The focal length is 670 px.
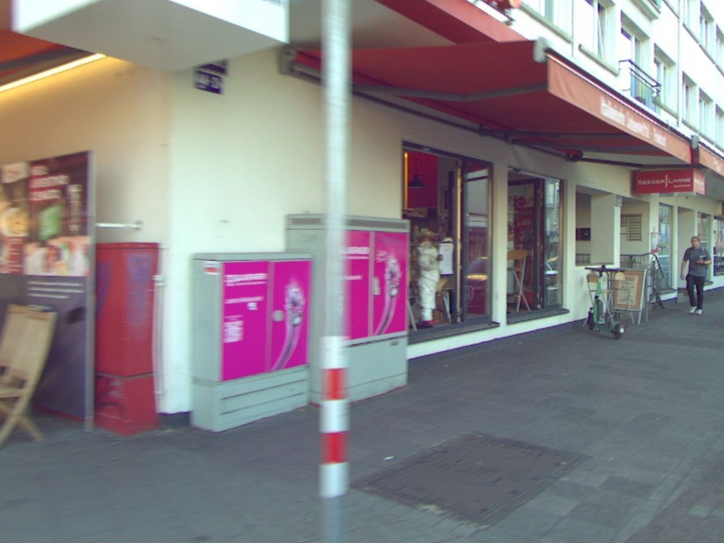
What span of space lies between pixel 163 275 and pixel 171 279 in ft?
0.24

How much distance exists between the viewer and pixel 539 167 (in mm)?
11408

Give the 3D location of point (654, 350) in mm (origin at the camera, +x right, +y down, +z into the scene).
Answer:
(4250, 1111, 10055)

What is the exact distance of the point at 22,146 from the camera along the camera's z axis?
266 inches

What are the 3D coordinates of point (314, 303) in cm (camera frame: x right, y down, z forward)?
(-44, 28, 616)

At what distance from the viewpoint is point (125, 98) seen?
565 cm

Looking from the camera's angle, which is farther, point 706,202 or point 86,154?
point 706,202

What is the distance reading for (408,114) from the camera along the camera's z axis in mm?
8059

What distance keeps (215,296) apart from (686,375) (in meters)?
5.85

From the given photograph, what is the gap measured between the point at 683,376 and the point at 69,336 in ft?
22.0

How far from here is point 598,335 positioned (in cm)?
1172

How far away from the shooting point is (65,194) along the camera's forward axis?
5447mm

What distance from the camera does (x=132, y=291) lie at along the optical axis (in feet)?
16.9

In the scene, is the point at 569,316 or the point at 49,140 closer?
the point at 49,140

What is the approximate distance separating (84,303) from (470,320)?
18.6 ft

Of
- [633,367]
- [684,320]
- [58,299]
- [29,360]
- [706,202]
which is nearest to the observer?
[29,360]

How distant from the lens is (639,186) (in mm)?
15739

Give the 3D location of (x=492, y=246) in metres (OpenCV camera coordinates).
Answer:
(1.94, -0.36, 10.17)

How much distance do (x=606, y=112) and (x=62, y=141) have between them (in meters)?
4.98

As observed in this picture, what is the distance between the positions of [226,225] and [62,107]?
2098 mm

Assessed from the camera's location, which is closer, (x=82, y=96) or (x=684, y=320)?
(x=82, y=96)

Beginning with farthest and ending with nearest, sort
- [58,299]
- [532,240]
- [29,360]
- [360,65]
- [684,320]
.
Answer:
[684,320], [532,240], [58,299], [29,360], [360,65]

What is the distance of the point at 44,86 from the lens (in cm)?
648
